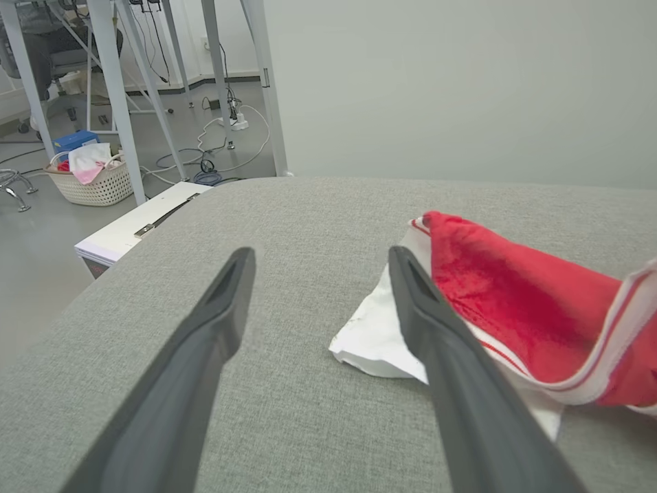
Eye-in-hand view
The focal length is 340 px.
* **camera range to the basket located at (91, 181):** 1.10 m.
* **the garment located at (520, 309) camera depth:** 0.18 m.
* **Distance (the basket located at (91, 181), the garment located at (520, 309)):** 1.33 m.
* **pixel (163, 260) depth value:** 0.33 m.
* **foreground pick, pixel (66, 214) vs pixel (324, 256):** Pixel (324, 256).
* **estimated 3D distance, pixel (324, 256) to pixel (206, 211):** 0.19 m.
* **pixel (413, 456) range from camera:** 0.17 m.
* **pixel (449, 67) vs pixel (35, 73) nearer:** Pixel (449, 67).
